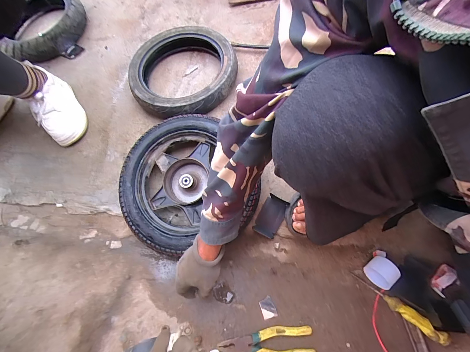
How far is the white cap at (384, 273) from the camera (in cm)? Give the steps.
Edges: (369, 260), (394, 284)
Physical size parallel to the image plane ≈ 7.7 cm
Size in pixels = sqrt((394 - 369)^2 + (284 - 260)^2) = 35 px
Focal length ≈ 230 px
Depth = focal length * physical size / size in pixels = 230 * 7.7 / 35 = 50.6 cm
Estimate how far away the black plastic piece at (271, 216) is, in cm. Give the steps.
Edges: (280, 198), (261, 234)
Physical size parallel to the image plane ≈ 10.8 cm
Size in pixels = sqrt((280 - 261)^2 + (234 - 198)^2) = 41 px
Depth = focal length * physical size / size in pixels = 230 * 10.8 / 41 = 60.6 cm
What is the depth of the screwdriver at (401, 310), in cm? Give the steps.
Edges: (350, 273), (450, 343)
Physical size parallel to the image plane ≈ 26.2 cm
Size in pixels = sqrt((450 - 350)^2 + (343 - 273)^2) = 122 px
Depth = focal length * physical size / size in pixels = 230 * 26.2 / 122 = 49.4 cm
